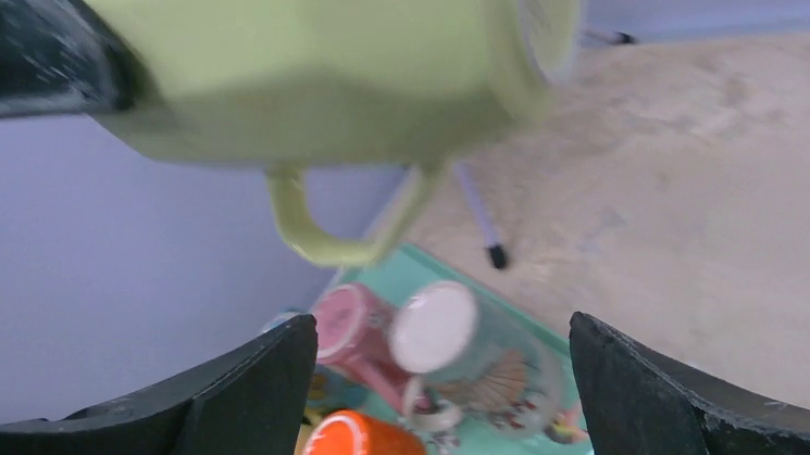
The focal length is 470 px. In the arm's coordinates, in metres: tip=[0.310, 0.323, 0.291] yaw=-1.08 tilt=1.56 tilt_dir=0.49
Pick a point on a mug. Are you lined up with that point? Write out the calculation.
Mug: pixel (334, 71)
Spot straight below the gripper: below the picture
Offset right in the picture ≈ 0.035 m
Offset up in the picture ≈ 0.005 m
Picture right, in the arm's axes = (cos(yaw), sin(yaw)) = (cos(-1.08), sin(-1.08)) = (0.471, -0.882)
Picture up, in the arm's axes = (-sin(yaw), cos(yaw)) = (0.882, 0.471)
Move = offset right * picture right + offset up * picture up = 0.035 * (0.471, -0.882) + 0.005 * (0.882, 0.471) = (0.021, -0.029) m
Goal = tip + move = (0.310, 0.323) + (0.021, -0.029) = (0.331, 0.294) m
Distance to move = sqrt(0.021^2 + (-0.029)^2) = 0.036 m
Lined up (within 0.02 m)? 0.036 >= 0.02, so no
